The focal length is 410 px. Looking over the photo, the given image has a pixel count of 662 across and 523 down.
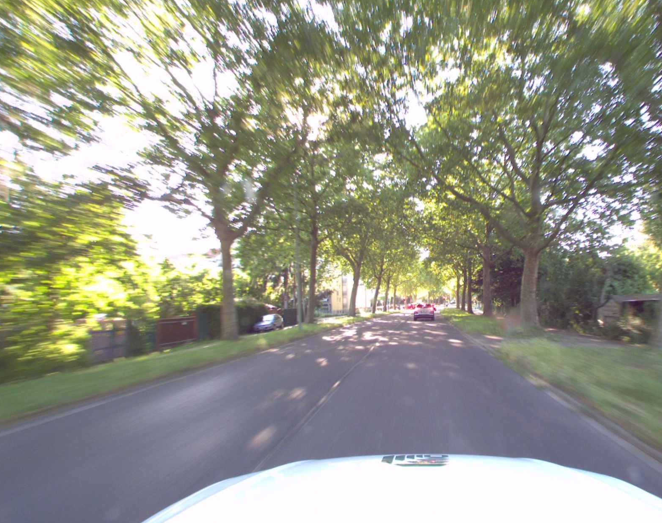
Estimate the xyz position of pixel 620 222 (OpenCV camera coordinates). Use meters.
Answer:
(17.56, -2.44, 22.18)

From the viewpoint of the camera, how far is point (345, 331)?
82.7 ft

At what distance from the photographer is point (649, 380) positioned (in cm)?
585

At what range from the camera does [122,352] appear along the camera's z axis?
21.3 meters

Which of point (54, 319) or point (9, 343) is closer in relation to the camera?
point (9, 343)

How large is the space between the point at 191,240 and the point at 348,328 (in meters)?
11.5

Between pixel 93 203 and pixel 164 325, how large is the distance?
41.1 ft

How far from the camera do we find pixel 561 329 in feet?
91.3

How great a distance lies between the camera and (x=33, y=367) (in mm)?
15399

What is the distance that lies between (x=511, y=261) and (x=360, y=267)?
17.0 meters

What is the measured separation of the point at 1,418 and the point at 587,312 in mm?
27833

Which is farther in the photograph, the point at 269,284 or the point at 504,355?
the point at 269,284

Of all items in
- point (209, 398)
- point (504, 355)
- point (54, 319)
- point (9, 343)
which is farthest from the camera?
point (54, 319)

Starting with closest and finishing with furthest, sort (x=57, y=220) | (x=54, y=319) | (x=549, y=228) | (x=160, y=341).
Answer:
(x=57, y=220)
(x=54, y=319)
(x=160, y=341)
(x=549, y=228)

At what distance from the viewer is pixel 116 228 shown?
51.9ft

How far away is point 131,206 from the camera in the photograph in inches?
532

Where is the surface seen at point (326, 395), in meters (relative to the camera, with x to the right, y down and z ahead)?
(-0.03, 2.30, 7.05)

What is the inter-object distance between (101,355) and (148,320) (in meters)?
3.28

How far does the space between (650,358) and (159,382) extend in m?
10.8

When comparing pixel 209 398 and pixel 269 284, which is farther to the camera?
pixel 269 284

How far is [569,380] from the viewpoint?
20.2ft

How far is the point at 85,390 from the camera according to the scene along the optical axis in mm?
8079

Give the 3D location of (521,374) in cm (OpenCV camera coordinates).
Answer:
(396, 231, 774)
